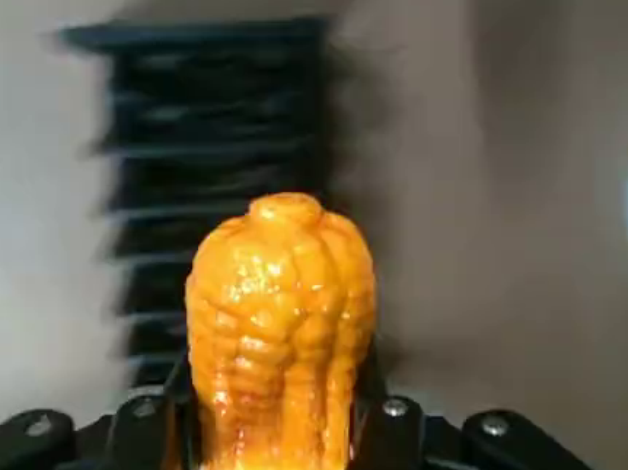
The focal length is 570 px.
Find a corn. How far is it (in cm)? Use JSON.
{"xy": [280, 287], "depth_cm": 11.1}
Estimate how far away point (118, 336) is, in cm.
35.7
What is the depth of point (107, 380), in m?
0.36
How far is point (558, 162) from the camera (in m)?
0.36
